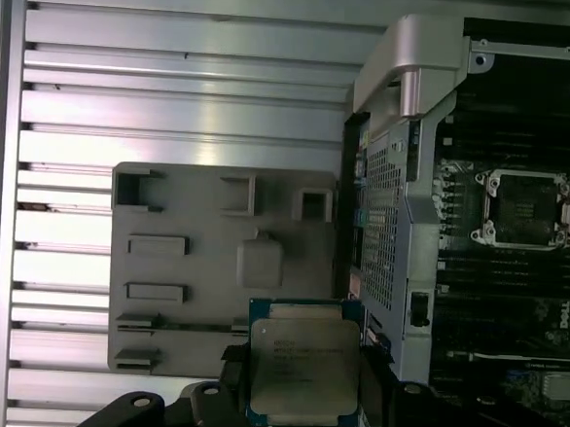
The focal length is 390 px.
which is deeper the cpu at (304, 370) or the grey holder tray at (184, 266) The grey holder tray.
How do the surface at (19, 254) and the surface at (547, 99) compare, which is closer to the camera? The surface at (547, 99).
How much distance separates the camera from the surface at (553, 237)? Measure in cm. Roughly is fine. 37cm.
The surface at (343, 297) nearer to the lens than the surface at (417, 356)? Nope.
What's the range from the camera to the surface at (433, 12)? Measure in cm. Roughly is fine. 38cm.
